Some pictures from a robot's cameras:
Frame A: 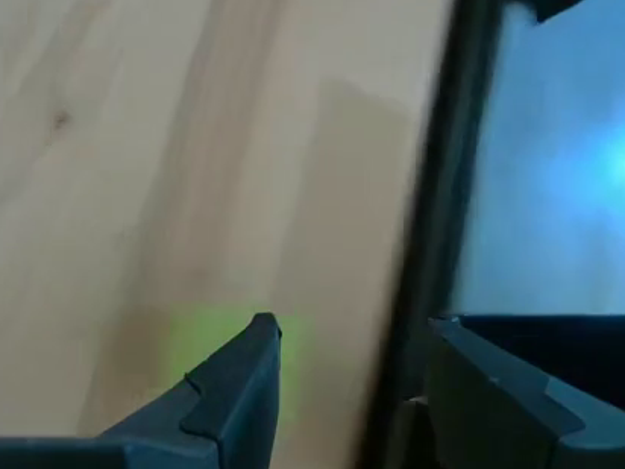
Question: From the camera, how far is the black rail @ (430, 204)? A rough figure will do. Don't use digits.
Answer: Two hundred four millimetres

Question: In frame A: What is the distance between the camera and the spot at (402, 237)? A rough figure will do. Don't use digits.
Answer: One hundred ninety-eight millimetres

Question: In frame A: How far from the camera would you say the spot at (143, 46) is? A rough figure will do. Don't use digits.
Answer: One hundred fifty-six millimetres

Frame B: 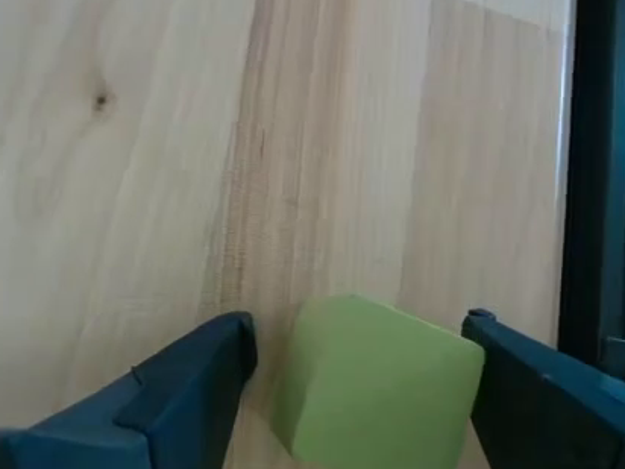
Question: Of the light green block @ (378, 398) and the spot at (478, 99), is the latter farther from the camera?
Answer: Yes

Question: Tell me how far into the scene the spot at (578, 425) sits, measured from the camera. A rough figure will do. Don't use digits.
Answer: Sixty-four millimetres

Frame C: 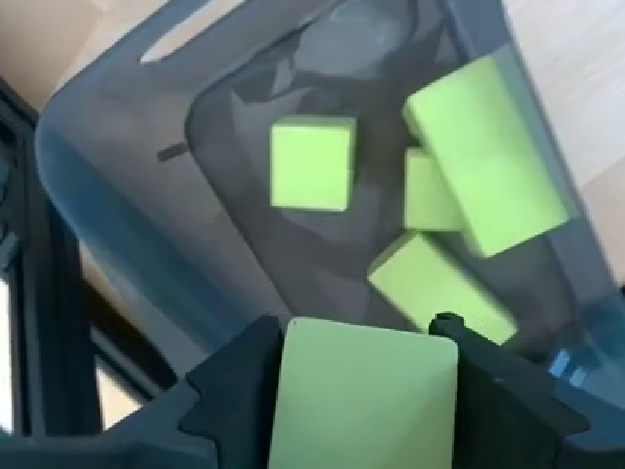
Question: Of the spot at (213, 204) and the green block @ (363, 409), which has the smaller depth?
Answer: The green block @ (363, 409)

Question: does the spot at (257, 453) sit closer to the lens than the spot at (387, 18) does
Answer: Yes

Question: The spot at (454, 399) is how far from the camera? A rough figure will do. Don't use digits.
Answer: Seventy-eight millimetres

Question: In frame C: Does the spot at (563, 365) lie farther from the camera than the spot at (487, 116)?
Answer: Yes

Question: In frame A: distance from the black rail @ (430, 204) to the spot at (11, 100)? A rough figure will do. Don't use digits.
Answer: One hundred fifty-one millimetres

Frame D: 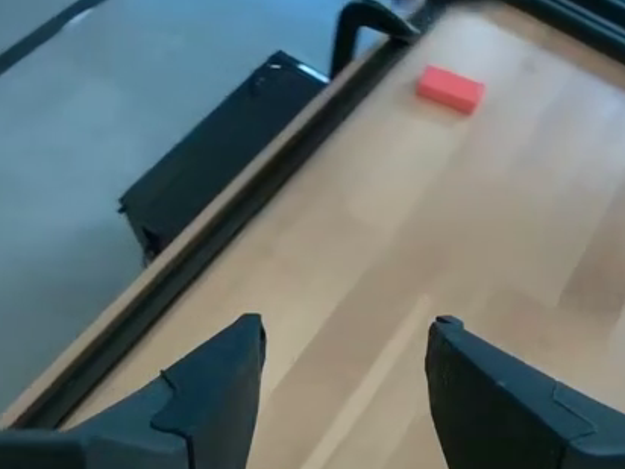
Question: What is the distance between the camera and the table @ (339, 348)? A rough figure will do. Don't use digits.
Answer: Three hundred sixty-eight millimetres

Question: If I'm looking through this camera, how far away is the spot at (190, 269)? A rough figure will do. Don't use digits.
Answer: Three hundred seventy-four millimetres

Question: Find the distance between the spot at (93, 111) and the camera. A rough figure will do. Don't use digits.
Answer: One thousand four hundred twenty-nine millimetres

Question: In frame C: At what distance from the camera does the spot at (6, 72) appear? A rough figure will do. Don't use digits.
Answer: Two hundred fifteen millimetres

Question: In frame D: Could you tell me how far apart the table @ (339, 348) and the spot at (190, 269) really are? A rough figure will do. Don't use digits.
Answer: One hundred twenty-eight millimetres

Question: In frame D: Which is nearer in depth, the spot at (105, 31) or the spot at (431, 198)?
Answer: The spot at (431, 198)

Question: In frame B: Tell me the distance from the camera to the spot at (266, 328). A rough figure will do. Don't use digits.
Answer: One hundred six millimetres

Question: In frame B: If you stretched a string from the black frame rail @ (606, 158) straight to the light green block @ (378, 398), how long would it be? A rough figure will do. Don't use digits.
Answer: One hundred four millimetres

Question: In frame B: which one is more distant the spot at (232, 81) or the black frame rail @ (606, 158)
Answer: The black frame rail @ (606, 158)

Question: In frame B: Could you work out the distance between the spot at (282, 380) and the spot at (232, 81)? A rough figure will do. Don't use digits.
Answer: Sixty-eight millimetres

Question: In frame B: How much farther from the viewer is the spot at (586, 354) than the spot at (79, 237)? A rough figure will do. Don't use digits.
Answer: Thirty-one millimetres

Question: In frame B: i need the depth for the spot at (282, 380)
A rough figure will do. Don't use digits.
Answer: One hundred millimetres

